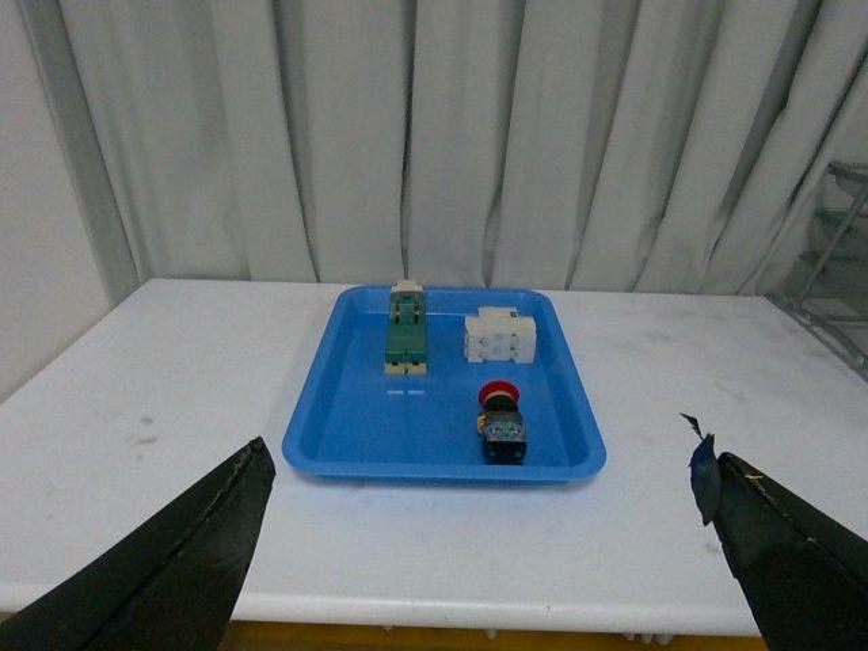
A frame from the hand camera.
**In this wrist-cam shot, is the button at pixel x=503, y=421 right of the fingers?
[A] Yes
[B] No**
[A] Yes

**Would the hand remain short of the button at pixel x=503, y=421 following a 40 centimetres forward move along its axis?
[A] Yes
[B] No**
[B] No

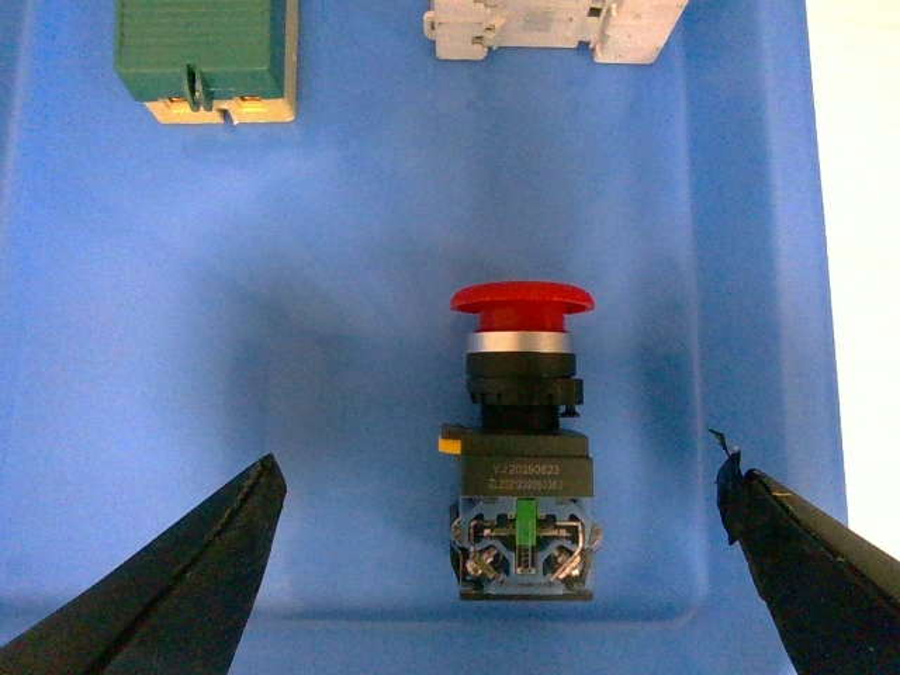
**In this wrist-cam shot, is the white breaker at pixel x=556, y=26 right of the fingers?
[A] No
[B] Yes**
[B] Yes

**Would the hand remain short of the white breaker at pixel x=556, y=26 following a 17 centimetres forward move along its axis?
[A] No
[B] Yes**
[A] No

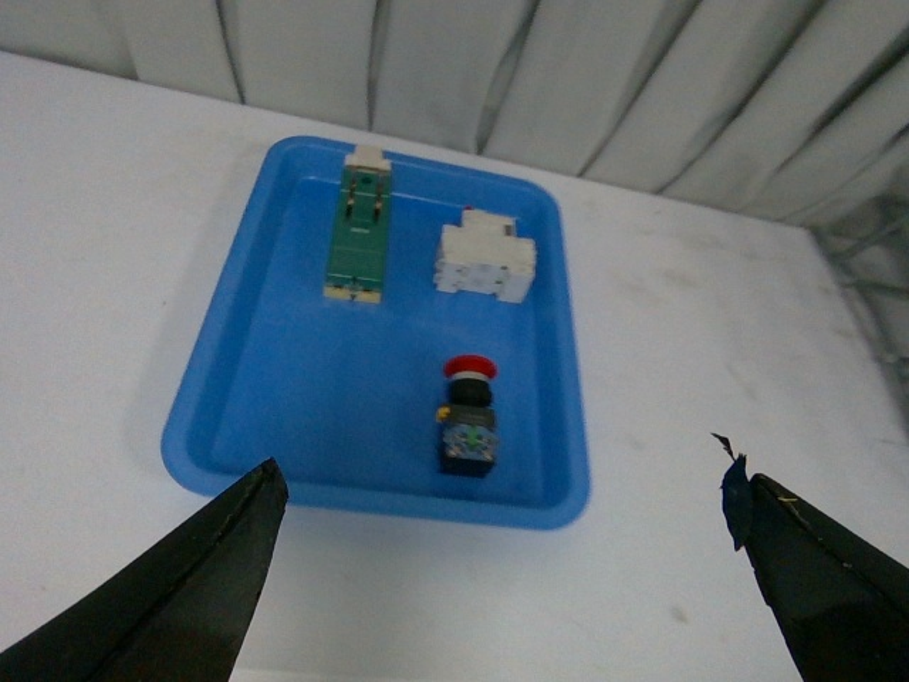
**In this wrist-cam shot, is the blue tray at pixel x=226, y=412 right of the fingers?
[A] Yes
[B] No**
[B] No

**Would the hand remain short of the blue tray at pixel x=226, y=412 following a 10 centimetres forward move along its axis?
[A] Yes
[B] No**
[A] Yes

